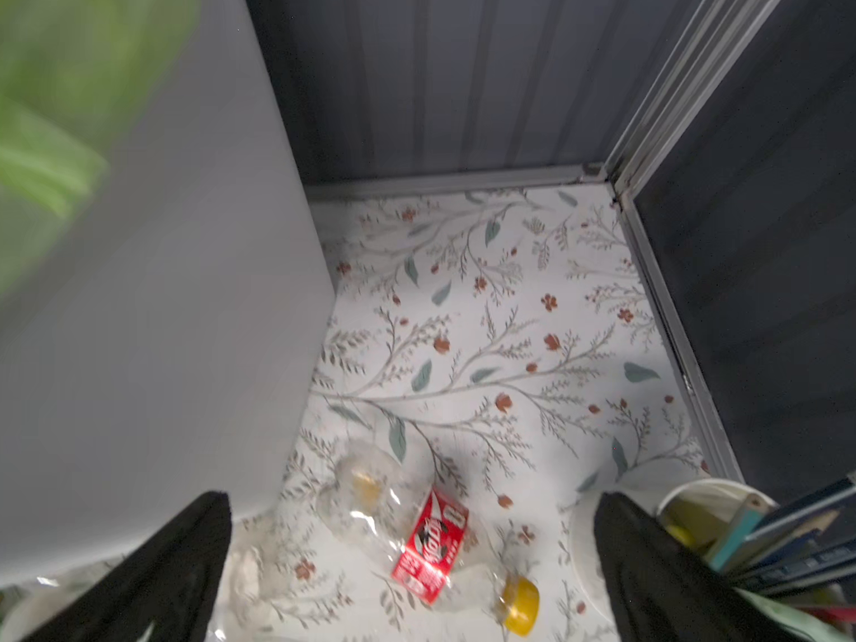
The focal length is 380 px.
Q1. If a right-to-left scan line sweeps across the photo, does it pass the gripper after or before the yellow cap located at <520, 591>?
A1. After.

Q2. If a divider were set up midway between the yellow cap located at <520, 591> and the Wahaha bottle located at <386, 512>, which compartment would the Wahaha bottle located at <386, 512> end up in, from the camera's view: left or right?
A2. Left.

